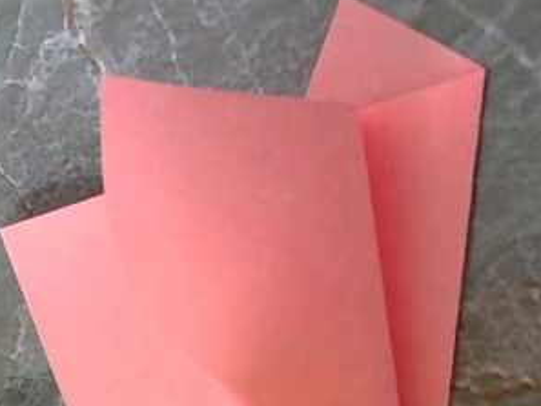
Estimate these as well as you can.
How far back from the lens is the spot at (x=396, y=13)?
[A] 228 mm [B] 67 mm [C] 152 mm [D] 101 mm
B

Would you say the spot at (x=443, y=315) or the spot at (x=10, y=95) is farther from the camera?
[A] the spot at (x=10, y=95) [B] the spot at (x=443, y=315)
A

Please compute the straight-line distance between the spot at (x=217, y=264) and the spot at (x=359, y=399). (in millimeters)
23 mm

depth of the spot at (x=121, y=179)
[A] 952 mm [B] 92 mm [C] 200 mm [D] 436 mm
B

How far is the spot at (x=359, y=399) from me, looking through this camera?
[A] 43 mm [B] 77 mm [C] 138 mm
B

